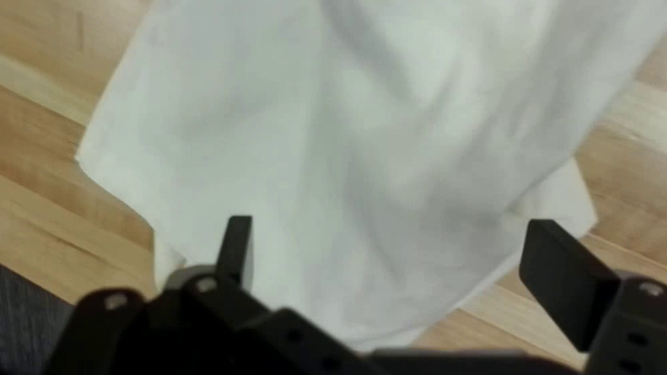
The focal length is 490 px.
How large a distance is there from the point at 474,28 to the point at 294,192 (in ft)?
0.427

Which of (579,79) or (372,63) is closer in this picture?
(579,79)

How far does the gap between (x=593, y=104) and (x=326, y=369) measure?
0.468 feet

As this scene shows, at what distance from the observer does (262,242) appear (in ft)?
0.990

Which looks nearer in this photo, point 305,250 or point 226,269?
point 226,269

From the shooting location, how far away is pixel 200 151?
0.299 metres

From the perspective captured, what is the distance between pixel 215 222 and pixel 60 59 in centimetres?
16.4

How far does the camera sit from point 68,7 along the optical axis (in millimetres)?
317

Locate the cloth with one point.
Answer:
(326,129)

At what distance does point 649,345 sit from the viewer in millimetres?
93

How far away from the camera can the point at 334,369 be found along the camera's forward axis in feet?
0.267

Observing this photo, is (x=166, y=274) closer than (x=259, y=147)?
No

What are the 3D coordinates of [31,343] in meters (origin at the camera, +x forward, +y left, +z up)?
(1.962, 1.245, -0.642)

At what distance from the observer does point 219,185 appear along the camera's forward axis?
0.989 feet

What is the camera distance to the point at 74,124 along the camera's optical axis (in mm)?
352

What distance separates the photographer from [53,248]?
40.6cm

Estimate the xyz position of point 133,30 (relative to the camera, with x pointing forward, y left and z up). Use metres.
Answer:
(0.310, 0.129, 0.101)

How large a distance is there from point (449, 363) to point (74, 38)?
33.2 centimetres
